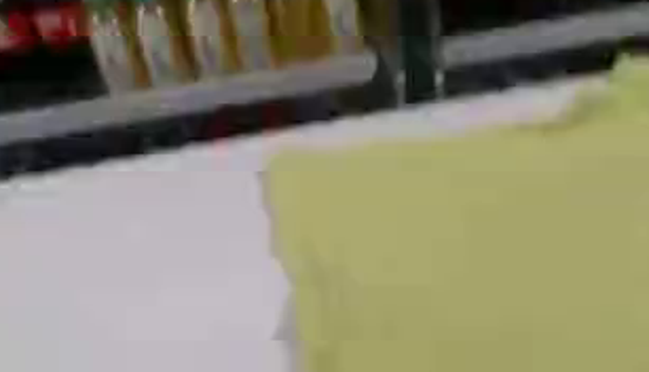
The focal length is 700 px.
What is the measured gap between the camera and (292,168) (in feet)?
1.657

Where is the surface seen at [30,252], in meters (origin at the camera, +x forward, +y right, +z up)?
(0.451, -0.185, -0.043)

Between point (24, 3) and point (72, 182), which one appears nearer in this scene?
point (72, 182)

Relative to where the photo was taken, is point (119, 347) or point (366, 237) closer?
point (119, 347)

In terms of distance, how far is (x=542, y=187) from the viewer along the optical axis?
428mm

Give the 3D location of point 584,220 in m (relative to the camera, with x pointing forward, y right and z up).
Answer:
(0.383, 0.146, -0.019)

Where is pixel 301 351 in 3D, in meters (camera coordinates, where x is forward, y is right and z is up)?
(0.319, -0.011, -0.077)

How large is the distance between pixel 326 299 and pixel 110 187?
24.2cm

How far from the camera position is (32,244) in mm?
463

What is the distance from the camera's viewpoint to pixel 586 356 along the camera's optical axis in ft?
0.930

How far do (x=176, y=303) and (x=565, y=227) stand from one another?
216mm

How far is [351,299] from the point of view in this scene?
349 millimetres

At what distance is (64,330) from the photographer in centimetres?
36.3

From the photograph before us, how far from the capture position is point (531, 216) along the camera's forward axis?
39.7cm

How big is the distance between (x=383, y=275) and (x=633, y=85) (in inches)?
12.49

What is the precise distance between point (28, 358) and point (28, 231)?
15.4 centimetres

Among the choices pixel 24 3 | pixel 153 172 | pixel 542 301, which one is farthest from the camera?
pixel 24 3

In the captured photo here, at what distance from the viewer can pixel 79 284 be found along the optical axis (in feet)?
1.326

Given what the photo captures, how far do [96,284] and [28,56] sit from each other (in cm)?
74.4

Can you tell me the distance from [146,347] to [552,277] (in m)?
0.203

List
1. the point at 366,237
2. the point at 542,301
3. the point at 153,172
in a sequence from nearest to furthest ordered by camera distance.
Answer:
the point at 542,301 → the point at 366,237 → the point at 153,172

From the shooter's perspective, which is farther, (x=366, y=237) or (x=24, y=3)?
(x=24, y=3)

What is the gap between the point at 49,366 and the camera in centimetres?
33.6
